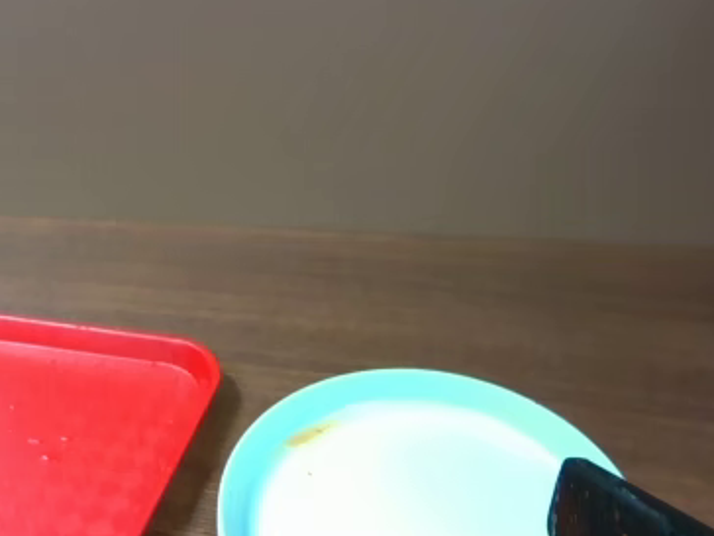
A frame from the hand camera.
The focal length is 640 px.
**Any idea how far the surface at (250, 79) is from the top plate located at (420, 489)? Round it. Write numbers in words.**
Fifteen inches.

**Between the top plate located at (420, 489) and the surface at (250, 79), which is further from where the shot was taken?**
The surface at (250, 79).

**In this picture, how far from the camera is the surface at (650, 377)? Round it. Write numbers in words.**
Seventeen inches.

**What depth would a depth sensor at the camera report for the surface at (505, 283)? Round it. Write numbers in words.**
Twenty-one inches.

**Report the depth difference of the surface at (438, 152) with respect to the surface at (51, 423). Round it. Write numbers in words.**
Nine inches.

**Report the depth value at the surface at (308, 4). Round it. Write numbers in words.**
Twenty-one inches.

